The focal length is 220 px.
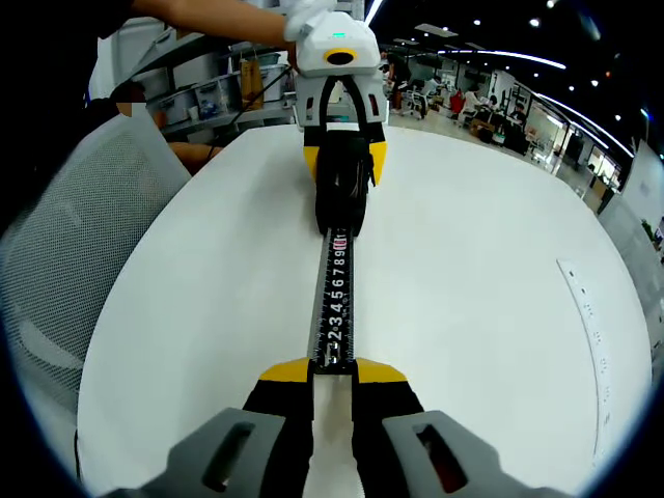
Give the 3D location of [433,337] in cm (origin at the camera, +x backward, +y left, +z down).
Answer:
(-14.1, -7.1, 5.9)

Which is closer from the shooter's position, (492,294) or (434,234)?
(492,294)

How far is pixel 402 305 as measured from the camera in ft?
0.524

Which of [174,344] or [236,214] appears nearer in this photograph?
[174,344]

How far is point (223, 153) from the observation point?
38.1 cm

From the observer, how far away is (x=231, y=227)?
8.59 inches

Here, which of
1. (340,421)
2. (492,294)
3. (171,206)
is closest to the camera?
(340,421)

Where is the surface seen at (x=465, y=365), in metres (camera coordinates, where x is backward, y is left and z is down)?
(-0.124, -0.094, 0.078)

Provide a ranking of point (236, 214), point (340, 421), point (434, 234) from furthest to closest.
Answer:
point (236, 214)
point (434, 234)
point (340, 421)

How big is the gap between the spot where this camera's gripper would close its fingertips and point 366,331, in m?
0.029

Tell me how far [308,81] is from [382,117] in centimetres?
8.7

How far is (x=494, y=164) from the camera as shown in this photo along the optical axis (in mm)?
387

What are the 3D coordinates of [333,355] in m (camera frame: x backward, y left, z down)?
(-0.121, 0.001, 0.058)

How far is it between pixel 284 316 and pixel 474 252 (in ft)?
0.637

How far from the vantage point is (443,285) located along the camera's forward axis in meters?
0.171

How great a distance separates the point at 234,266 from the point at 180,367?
103mm

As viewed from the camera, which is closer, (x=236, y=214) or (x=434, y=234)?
(x=434, y=234)

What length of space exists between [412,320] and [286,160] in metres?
0.305

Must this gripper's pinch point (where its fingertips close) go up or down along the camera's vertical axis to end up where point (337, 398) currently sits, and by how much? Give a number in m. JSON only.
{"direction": "down", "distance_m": 0.025}

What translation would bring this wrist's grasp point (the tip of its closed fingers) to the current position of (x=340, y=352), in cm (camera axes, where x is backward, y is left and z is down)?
(0.3, 0.1, -0.5)

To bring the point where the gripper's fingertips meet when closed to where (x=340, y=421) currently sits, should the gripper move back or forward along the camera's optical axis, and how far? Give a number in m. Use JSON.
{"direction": "back", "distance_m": 0.021}

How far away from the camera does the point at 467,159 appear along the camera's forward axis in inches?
14.83

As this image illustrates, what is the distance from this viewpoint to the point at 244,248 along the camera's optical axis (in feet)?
0.650

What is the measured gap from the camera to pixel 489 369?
119 millimetres

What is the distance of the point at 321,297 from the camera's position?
0.492 feet

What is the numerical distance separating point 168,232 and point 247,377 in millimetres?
210

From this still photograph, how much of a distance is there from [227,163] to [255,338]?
0.334 meters
